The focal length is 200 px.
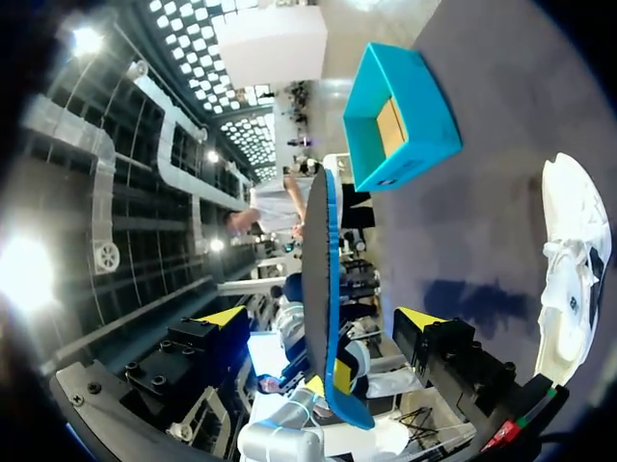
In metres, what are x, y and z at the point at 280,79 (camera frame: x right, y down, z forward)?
(-1.110, -4.172, 4.116)

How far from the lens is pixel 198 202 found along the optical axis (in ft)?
17.052

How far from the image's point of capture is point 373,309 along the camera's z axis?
343.0cm

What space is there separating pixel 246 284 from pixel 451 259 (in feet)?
20.188

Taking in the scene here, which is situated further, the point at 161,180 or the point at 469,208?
the point at 161,180

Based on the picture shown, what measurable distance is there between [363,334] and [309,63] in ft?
20.449

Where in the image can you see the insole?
(323, 270)

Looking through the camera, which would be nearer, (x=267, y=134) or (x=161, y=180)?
(x=161, y=180)

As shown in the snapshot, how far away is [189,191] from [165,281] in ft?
8.491

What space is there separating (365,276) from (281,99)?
5.932 m

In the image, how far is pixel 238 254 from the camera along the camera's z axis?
6.606 m

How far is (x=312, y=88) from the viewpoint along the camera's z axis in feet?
16.755

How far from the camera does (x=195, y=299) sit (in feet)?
15.489

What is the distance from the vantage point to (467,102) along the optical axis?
250 millimetres

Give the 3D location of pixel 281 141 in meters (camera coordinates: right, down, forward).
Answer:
(-1.345, -3.189, 6.234)

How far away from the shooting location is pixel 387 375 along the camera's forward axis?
128.7cm

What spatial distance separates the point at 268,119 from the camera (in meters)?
5.827

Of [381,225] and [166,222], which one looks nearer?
[381,225]
